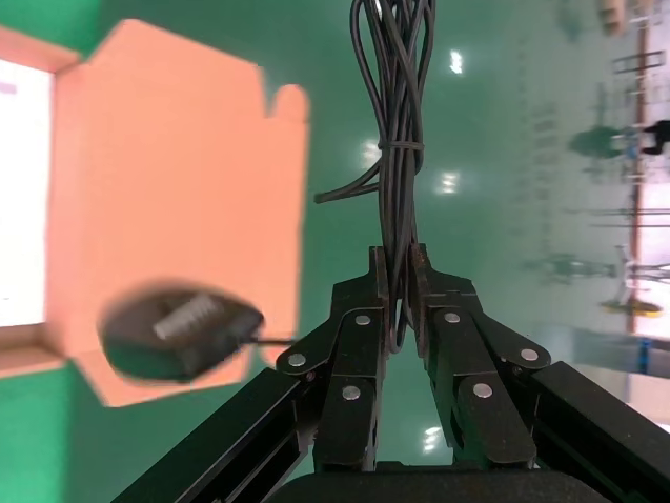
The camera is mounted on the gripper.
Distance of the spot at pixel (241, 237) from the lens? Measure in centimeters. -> approximately 49.3 cm
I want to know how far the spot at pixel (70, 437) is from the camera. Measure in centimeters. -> approximately 40.1 cm
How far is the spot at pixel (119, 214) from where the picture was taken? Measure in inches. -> approximately 15.9 in
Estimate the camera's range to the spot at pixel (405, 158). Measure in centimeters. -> approximately 13.7 cm
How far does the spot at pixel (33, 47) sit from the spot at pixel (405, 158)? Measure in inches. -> approximately 13.9 in
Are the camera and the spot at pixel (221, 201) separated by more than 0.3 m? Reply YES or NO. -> YES
